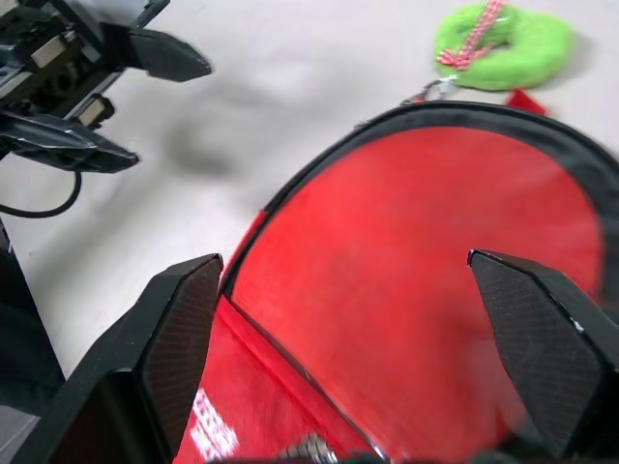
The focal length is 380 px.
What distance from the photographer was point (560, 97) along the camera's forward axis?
0.665 ft

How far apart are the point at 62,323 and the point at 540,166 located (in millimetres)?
328

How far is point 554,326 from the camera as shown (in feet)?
0.226

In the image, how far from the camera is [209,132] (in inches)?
13.04

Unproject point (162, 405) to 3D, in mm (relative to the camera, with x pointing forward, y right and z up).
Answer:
(64, -24, -30)

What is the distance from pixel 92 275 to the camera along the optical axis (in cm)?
30.3

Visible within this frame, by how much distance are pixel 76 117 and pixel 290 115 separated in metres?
0.147

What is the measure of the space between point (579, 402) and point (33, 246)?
426mm

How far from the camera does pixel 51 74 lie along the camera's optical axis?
199mm

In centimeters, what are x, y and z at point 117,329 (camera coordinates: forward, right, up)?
(6.6, -3.3, -1.7)

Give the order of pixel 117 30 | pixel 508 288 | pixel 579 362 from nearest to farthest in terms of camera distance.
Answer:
1. pixel 579 362
2. pixel 508 288
3. pixel 117 30

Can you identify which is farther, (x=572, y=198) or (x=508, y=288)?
(x=572, y=198)

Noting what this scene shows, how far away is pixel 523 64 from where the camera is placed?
20.3 centimetres

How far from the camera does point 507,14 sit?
0.217m

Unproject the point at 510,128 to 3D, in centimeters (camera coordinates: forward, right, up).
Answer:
(18.3, 9.9, 5.0)

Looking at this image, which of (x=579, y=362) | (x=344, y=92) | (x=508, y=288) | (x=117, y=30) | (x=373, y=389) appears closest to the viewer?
(x=579, y=362)

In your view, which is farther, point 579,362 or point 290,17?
point 290,17

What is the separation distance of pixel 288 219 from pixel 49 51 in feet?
0.495

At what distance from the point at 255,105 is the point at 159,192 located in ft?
0.359

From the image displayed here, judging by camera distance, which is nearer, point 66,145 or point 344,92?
point 66,145

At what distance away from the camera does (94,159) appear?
180mm

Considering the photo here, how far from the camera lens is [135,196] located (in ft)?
1.082

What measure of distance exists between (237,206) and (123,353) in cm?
21.4
